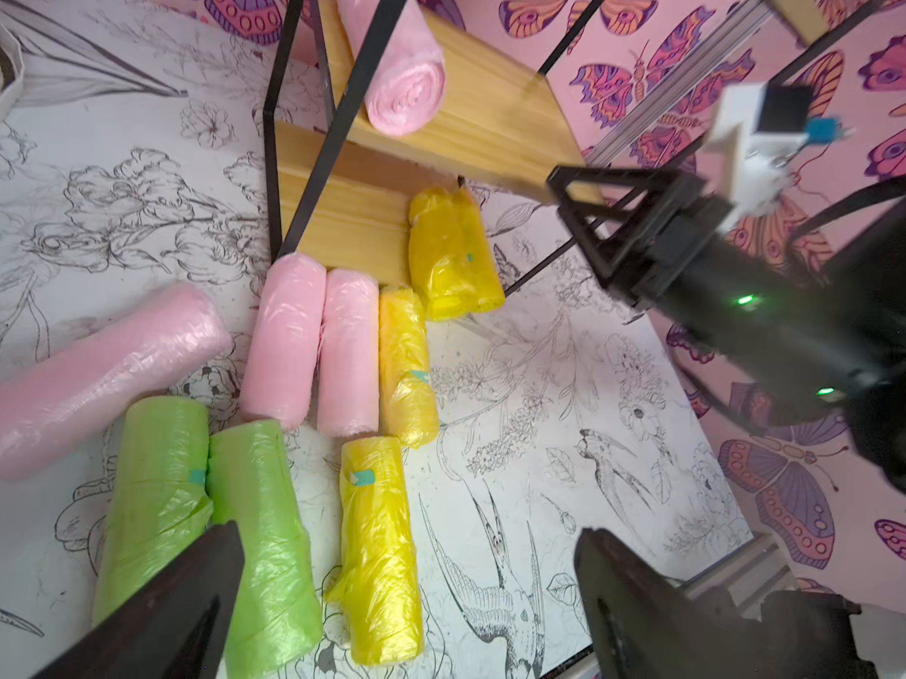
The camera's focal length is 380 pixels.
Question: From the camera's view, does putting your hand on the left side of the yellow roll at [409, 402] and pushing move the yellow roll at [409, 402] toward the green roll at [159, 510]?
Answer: No

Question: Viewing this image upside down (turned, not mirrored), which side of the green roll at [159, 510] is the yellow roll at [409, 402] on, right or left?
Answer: Left

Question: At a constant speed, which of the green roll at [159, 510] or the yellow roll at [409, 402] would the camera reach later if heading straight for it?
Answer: The yellow roll

